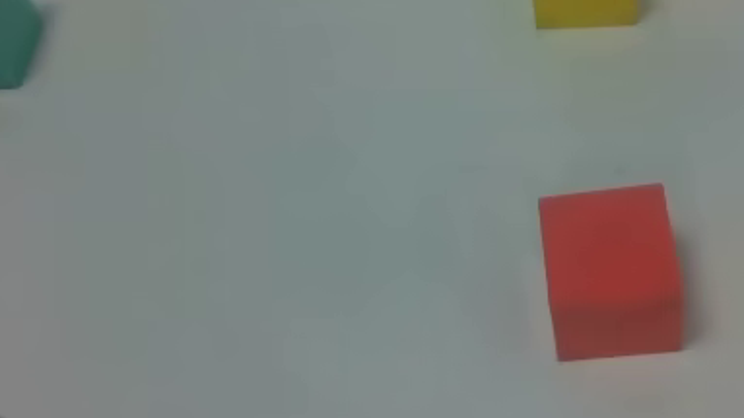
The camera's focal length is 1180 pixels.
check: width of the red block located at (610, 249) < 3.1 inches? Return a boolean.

true

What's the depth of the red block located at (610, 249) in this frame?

Looks like 0.368 metres.

